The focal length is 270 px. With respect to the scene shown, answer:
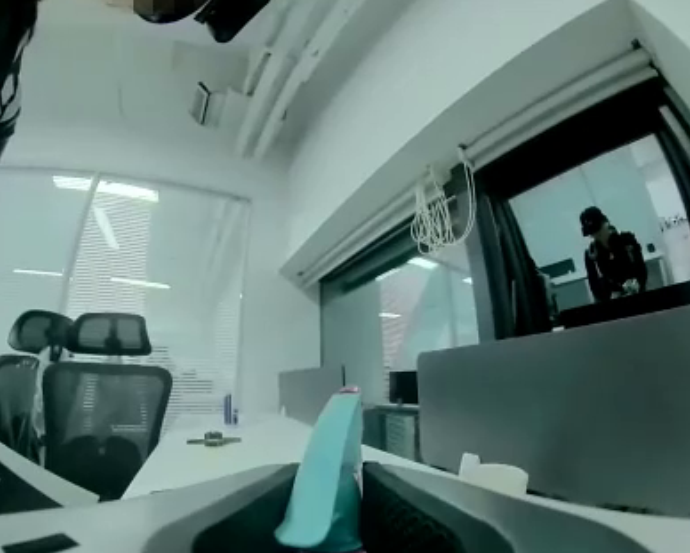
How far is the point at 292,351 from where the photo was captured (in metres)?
1.85

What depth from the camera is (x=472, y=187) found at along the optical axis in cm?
93.6

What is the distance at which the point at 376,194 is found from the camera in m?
1.22

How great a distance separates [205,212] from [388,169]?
1427 millimetres

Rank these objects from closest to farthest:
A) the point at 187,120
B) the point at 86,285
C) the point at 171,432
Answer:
the point at 171,432, the point at 86,285, the point at 187,120

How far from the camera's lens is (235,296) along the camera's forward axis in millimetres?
1786

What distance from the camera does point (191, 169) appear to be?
1.91m

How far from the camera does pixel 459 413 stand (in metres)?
0.42

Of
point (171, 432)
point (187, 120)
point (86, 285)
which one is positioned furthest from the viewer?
point (187, 120)

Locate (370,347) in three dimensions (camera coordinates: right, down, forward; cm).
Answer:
(20.6, 55.3, 204.5)

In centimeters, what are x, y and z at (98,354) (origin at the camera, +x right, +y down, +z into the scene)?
(-97.9, 26.3, 80.1)

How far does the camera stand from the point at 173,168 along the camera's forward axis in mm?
1849

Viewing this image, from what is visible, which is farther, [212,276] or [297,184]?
[297,184]

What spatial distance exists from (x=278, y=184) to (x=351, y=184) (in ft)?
3.89

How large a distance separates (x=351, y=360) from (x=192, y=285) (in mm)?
1262

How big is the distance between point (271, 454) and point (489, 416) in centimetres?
55.6

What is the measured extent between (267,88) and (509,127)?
153.4 cm

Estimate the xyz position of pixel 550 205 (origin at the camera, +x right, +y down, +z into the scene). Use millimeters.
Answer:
(879, -341, 1024)

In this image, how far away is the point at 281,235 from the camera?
2.10 meters

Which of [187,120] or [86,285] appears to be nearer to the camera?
[86,285]

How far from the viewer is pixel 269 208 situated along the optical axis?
212.2 centimetres

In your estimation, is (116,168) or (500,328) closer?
(500,328)

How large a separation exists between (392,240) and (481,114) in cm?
89.4
